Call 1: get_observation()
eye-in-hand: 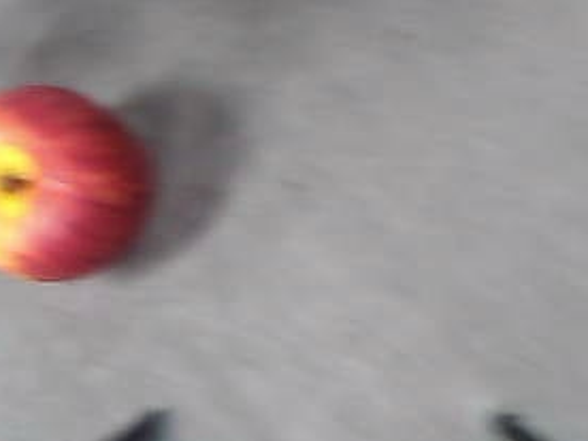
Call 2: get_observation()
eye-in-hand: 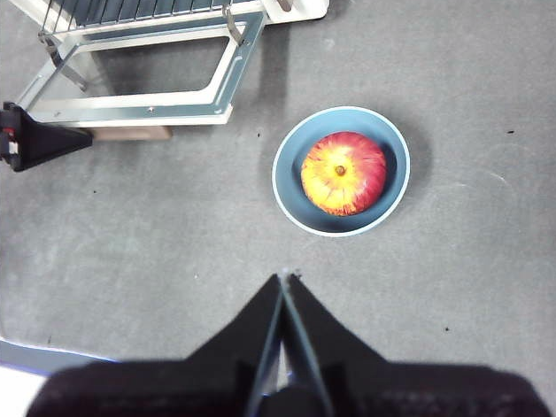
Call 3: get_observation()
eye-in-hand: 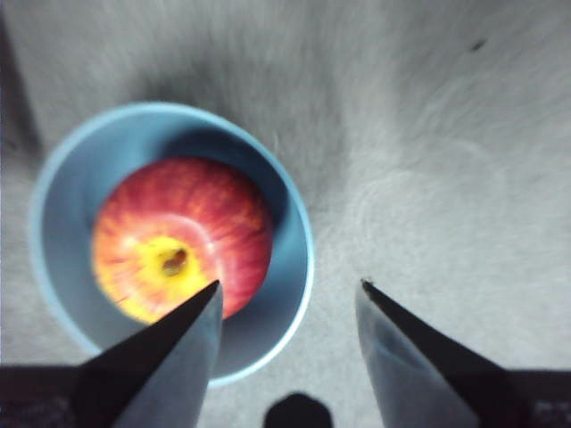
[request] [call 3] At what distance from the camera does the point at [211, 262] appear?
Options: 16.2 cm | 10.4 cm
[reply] 16.2 cm
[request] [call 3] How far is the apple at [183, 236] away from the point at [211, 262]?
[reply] 1.5 cm
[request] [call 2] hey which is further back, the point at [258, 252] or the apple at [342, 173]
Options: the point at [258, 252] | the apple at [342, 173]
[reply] the point at [258, 252]
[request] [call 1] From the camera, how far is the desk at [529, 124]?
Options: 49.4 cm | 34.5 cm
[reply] 34.5 cm
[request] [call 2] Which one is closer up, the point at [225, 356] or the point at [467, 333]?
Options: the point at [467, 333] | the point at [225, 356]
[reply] the point at [225, 356]
